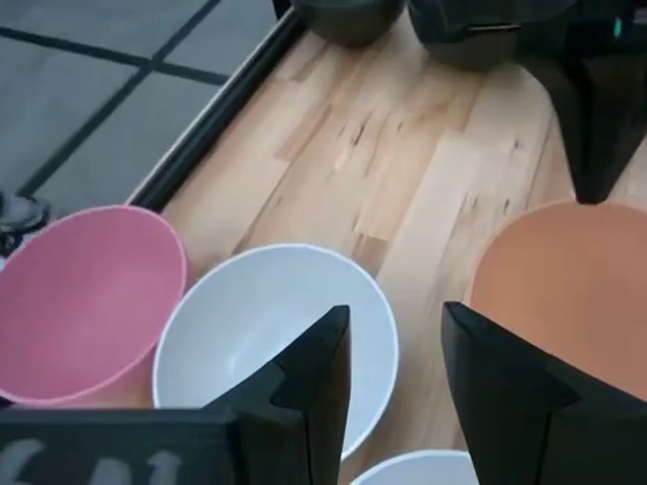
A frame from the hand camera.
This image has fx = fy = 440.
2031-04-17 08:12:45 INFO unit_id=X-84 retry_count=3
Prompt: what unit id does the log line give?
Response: X-84

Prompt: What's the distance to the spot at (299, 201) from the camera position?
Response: 42.2 cm

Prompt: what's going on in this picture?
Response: a black gripper is held over a wooden table with several plain coloured bowls on it.

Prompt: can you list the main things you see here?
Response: bowls, black gripper parts, a wooden tabletop, tiled floor

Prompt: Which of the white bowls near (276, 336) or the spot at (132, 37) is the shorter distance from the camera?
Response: The white bowls near (276, 336)

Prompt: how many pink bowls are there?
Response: there's one pink bowl.

